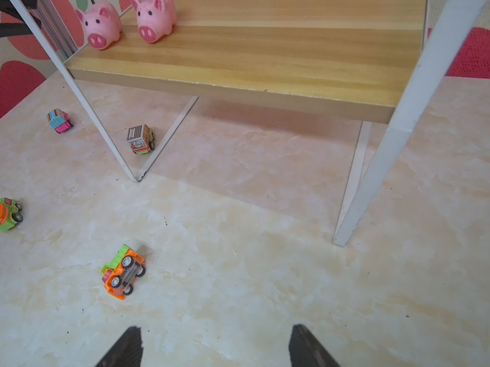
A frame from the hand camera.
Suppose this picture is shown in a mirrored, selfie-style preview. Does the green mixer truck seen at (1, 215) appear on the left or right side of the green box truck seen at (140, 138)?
right
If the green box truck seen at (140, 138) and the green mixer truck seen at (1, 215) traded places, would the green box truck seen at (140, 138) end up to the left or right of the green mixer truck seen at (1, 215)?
left
